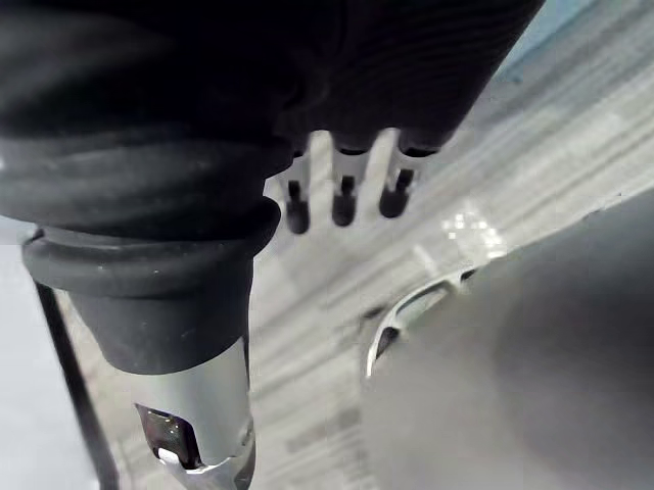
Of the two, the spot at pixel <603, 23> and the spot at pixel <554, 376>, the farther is the spot at pixel <603, 23>.
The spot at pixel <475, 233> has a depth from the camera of 51.3 centimetres.
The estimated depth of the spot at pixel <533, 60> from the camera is 47.8 centimetres.
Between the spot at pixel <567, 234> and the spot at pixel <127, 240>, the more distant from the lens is the spot at pixel <567, 234>.
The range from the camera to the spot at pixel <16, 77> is 4.2 centimetres.
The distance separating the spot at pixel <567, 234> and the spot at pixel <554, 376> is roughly 8.5 centimetres.
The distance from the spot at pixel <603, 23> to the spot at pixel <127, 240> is 68.4 centimetres.
